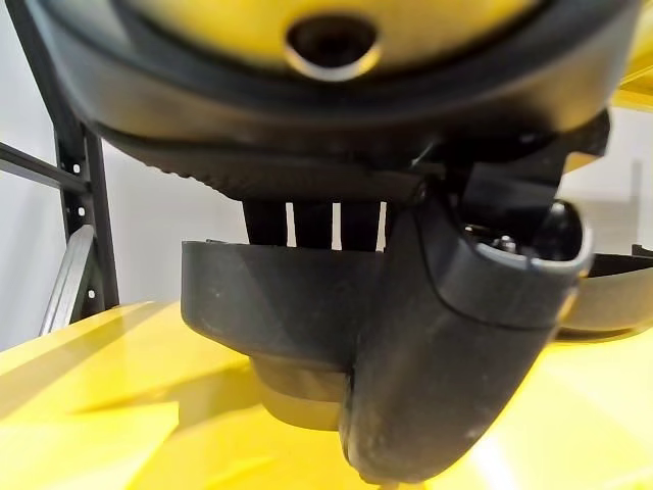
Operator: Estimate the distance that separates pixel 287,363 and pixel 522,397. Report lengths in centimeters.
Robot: 12.2
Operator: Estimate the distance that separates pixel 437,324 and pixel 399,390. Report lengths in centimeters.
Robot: 2.1
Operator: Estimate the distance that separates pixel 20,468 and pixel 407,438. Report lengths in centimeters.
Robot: 12.9
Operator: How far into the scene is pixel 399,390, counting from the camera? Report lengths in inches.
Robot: 2.9
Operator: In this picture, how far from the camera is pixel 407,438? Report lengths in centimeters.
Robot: 7.7
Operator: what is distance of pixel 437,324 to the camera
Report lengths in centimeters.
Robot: 6.5
